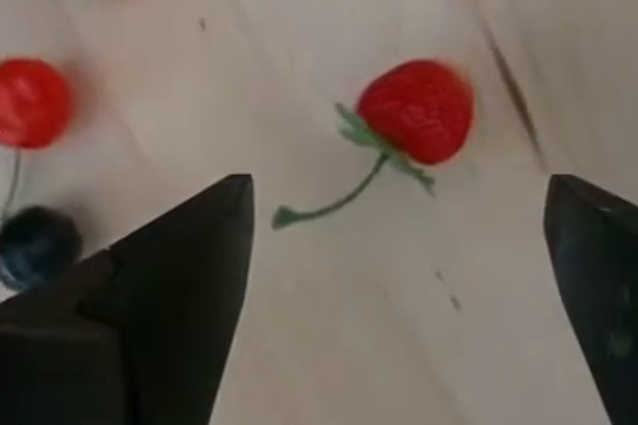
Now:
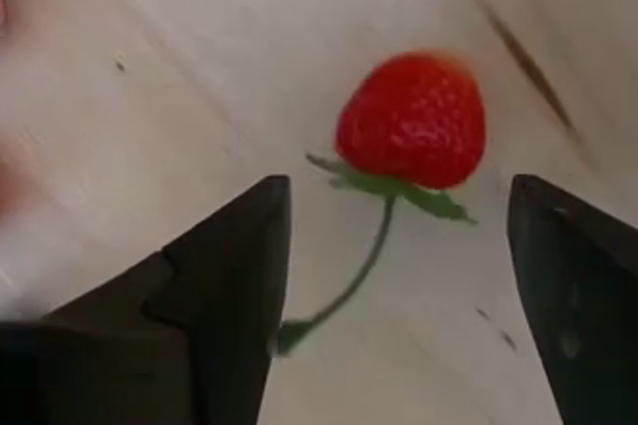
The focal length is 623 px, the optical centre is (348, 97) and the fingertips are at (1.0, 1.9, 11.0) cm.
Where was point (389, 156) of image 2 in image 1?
[394, 126]
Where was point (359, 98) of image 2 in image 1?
[380, 83]
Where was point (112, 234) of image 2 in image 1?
[159, 158]
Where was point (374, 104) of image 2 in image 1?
[391, 87]
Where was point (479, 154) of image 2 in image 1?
[460, 145]
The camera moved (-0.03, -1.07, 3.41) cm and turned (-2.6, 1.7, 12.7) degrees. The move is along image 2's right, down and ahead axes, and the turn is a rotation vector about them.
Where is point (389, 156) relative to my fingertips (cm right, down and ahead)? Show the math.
Match in image 1: (394, 126)
Lens distortion: small
Corrected for the turn = (394, 126) rotated by (2.6, -1.7, -12.7) degrees = (378, 89)
Shift in y = 89 - 156 = -67 px
Pixels from centre = 89 - 97 = -8 px
Depth = (focal length * move down - pixels from centre * move ahead) / shift = (623 * (-1.07) - (-8) * 3.41) / (-67) = (-666.61 - (-27.28)) / (-67) = -639.33 / (-67) = 9.5 cm
Right of the camera = (x - centre x) * depth / focal length = (389 - 348) * 9.5 / 623 = 0.6 cm
Down from the camera = (y - centre y) * depth / focal length = (156 - 97) * 9.5 / 623 = 0.9 cm
Offset = (right, down, depth) - fingertips = (0.6, 0.9, 9.5) - (1.0, 1.9, 11.0) = (-0.4, -1.0, -1.5) cm
Between the fingers? maybe
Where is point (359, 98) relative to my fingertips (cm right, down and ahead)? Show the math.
Match in image 1: (380, 83)
Lens distortion: small
Corrected for the turn = (380, 83) rotated by (2.6, -1.7, -12.7) degrees = (355, 50)
Shift in y = 50 - 98 = -48 px
Pixels from centre = 50 - 97 = -47 px
Depth = (focal length * move down - pixels from centre * move ahead) / shift = (623 * (-1.07) - (-47) * 3.41) / (-48) = (-666.61 - (-160.27)) / (-48) = -506.34 / (-48) = 10.5 cm
Right of the camera = (x - centre x) * depth / focal length = (359 - 348) * 10.5 / 623 = 0.2 cm
Down from the camera = (y - centre y) * depth / focal length = (98 - 97) * 10.5 / 623 = 0.0 cm
Offset = (right, down, depth) - fingertips = (0.2, 0.0, 10.5) - (1.0, 1.9, 11.0) = (-0.8, -1.9, -0.5) cm
Between the fingers? no
